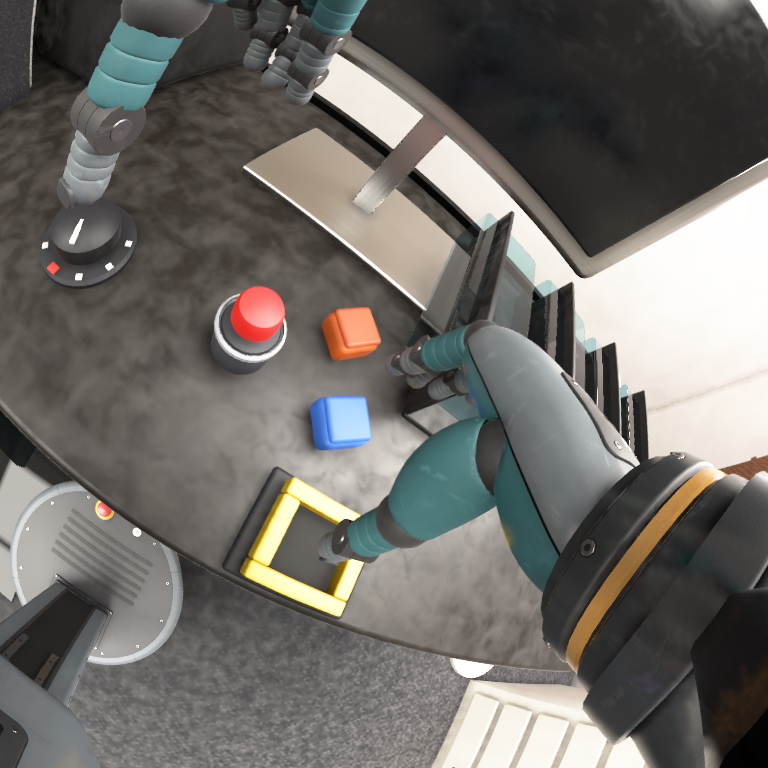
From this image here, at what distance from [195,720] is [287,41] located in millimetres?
1384

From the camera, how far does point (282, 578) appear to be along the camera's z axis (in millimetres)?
287

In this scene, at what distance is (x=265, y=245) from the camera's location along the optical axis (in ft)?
1.40

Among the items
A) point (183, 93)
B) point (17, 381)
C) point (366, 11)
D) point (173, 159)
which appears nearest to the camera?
point (17, 381)

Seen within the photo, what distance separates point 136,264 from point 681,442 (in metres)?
3.04

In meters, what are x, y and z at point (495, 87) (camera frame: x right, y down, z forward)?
(0.129, -0.343, 0.300)

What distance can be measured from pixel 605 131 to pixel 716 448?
8.515 ft

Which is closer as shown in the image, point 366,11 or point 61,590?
point 366,11

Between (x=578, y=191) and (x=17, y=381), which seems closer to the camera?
(x=17, y=381)

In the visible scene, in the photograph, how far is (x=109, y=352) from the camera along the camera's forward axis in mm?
284

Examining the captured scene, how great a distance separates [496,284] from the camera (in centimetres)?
45.9

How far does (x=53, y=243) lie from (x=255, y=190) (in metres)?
0.29

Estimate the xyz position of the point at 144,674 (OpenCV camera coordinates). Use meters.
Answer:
(-0.683, 0.828, 0.614)

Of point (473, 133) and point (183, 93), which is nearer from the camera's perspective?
point (473, 133)

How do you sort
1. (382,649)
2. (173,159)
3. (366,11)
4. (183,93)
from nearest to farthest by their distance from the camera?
(366,11) < (173,159) < (183,93) < (382,649)

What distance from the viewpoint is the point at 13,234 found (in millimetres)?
228

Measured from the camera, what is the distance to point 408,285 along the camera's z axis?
530 mm

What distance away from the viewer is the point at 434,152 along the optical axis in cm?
163.2

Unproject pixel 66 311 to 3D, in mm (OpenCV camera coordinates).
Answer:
(-329, -75, 262)

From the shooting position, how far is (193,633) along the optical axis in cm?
75.1

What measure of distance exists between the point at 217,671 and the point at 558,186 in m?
1.36

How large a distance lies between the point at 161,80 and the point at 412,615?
2.951 feet

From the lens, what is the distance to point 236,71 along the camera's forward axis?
0.50 m
